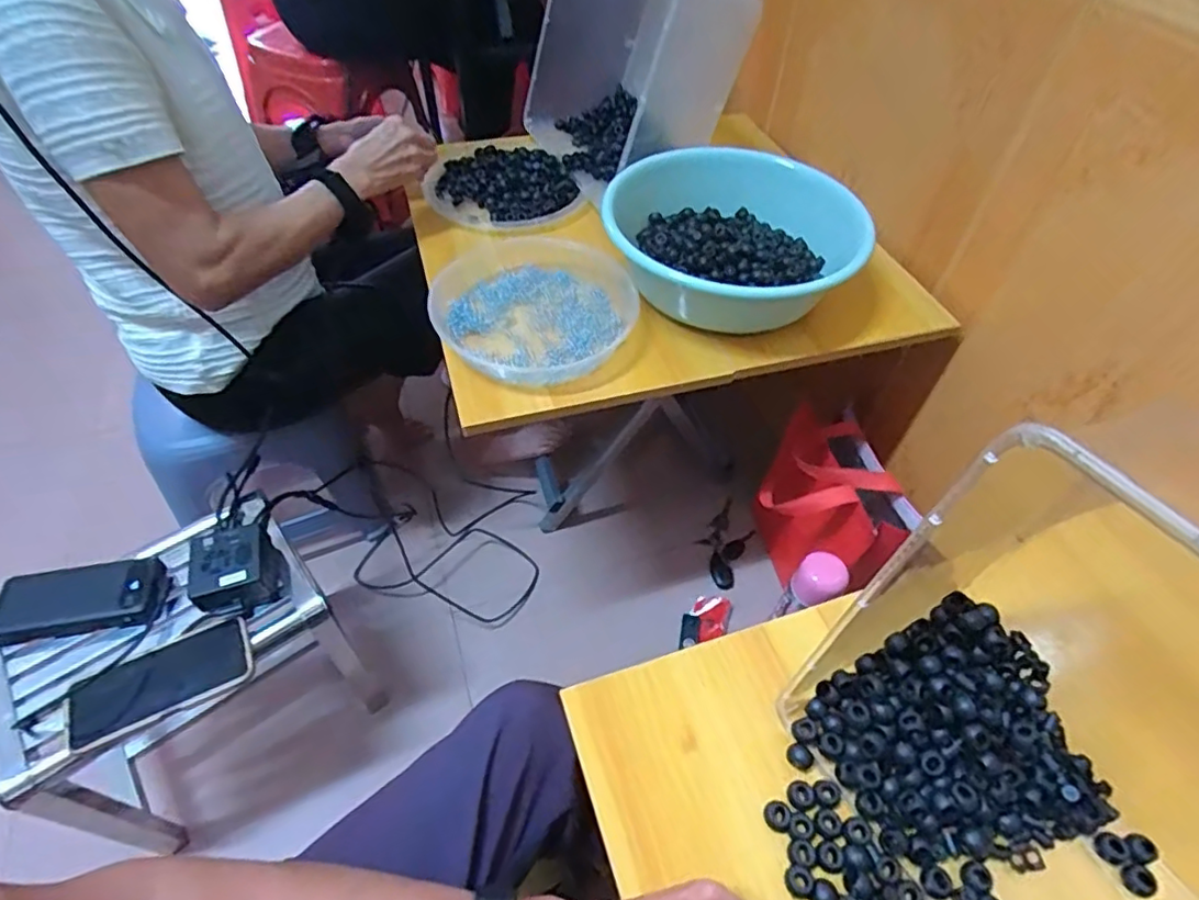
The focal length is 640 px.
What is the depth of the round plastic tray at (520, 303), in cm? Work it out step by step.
Edges: (428, 312), (639, 312)
True size across the line of sight ≈ 24.5 cm
Size in pixels = 639 - 428 = 211 px
Depth = focal length * true size / size in pixels = 640 * 24.5 / 211 = 74.3 cm
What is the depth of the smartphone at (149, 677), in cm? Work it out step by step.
Edges: (66, 726), (249, 644)
True size across the line of sight ≈ 20.2 cm
Size in pixels = sqrt((249 - 66)^2 + (726 - 644)^2) = 201 px
Depth = focal length * true size / size in pixels = 640 * 20.2 / 201 = 64.3 cm
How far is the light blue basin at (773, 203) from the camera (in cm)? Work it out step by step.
Edges: (603, 227), (875, 227)
True size across the line of sight ≈ 32.3 cm
Size in pixels = 875 - 603 = 272 px
Depth = focal length * true size / size in pixels = 640 * 32.3 / 272 = 76.0 cm
